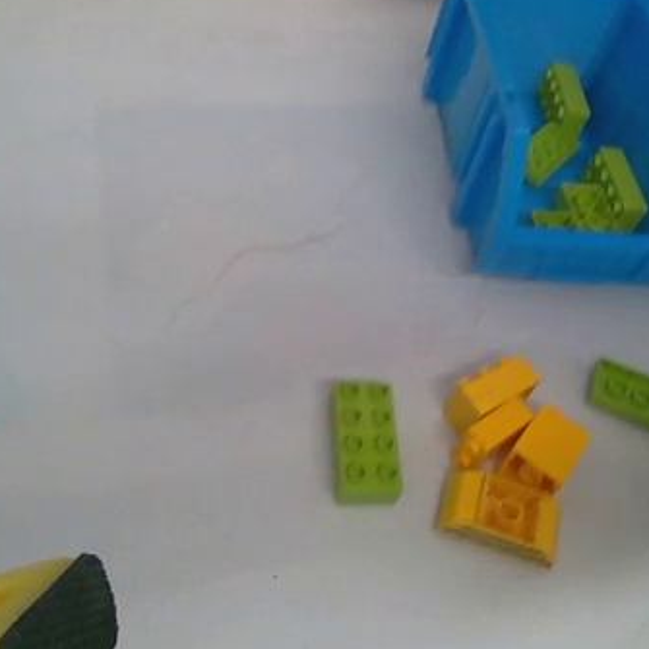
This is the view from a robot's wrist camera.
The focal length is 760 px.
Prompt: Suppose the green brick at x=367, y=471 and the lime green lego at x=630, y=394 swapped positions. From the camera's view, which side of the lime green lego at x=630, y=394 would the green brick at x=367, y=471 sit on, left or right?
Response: Right.

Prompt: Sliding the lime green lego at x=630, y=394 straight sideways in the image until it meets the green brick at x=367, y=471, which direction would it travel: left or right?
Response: Left.

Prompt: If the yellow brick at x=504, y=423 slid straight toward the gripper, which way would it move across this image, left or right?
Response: Left.

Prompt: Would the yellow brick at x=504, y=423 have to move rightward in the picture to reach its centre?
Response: No.

